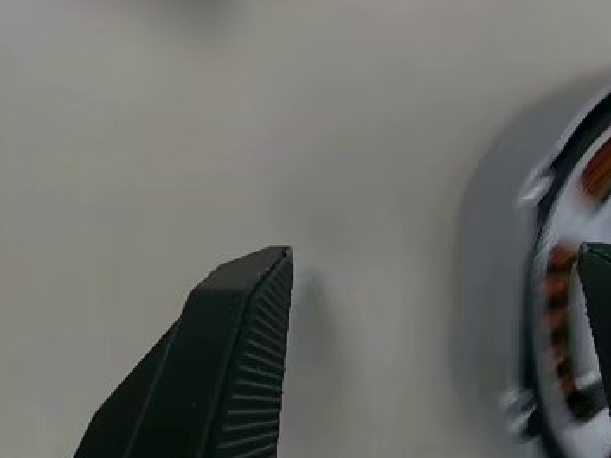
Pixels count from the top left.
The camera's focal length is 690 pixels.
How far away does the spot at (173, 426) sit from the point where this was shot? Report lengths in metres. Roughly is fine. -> about 0.06 metres
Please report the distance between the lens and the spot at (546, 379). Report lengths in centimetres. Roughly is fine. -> about 11 centimetres
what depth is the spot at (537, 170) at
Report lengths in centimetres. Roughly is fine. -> about 11 centimetres
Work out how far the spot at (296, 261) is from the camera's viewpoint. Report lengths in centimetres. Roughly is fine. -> about 12 centimetres
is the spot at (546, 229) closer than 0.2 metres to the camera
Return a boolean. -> true
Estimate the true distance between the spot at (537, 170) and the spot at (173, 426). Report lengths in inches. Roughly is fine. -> about 3 inches
